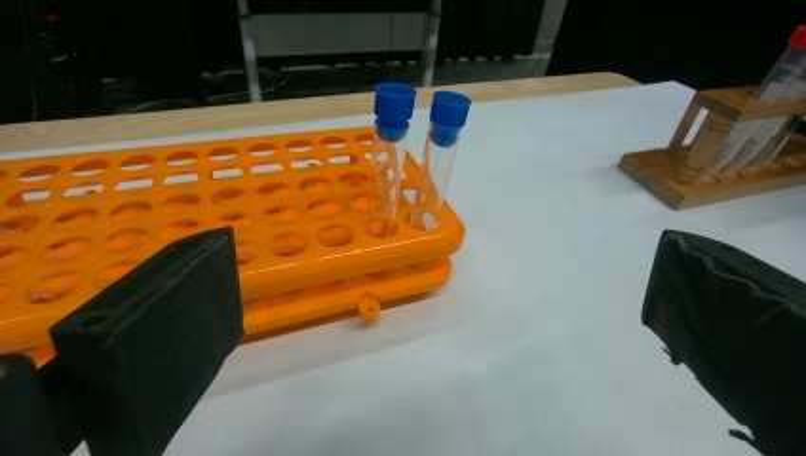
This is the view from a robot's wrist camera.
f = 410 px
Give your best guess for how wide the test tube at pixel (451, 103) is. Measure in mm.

14 millimetres

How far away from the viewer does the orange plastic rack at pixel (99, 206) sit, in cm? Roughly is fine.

20 centimetres

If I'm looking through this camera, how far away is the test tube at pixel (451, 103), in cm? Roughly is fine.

17 centimetres

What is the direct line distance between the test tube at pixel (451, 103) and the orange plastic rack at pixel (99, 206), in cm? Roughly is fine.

18 centimetres

